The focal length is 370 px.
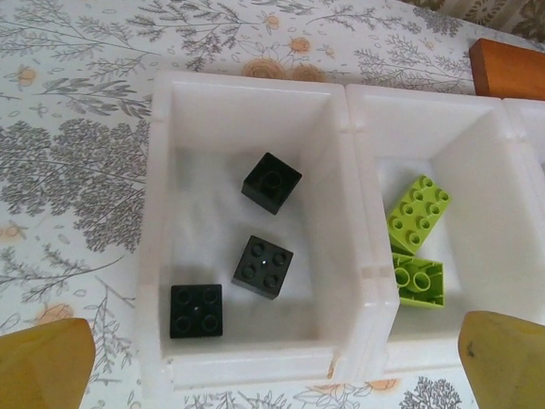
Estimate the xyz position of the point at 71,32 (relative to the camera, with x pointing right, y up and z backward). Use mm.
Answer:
(-174, 148, -309)

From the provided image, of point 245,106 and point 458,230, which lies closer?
point 245,106

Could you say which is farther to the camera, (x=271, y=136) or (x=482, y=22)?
(x=482, y=22)

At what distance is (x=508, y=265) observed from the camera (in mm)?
245

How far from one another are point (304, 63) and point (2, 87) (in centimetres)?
25.3

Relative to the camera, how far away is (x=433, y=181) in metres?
0.32

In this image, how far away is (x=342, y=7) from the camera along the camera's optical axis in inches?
15.20

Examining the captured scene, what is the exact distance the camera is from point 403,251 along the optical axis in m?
0.28

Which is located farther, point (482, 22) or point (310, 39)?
point (482, 22)

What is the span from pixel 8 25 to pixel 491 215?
0.41 m

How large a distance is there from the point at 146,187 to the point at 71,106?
14.7 centimetres

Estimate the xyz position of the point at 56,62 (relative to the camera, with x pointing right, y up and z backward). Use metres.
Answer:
(-0.178, 0.116, -0.295)

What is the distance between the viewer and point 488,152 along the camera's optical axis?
0.26 meters

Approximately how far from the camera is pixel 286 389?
0.24 m

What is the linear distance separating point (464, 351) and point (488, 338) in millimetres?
12

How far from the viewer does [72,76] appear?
29.3cm

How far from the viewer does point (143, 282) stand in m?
0.17
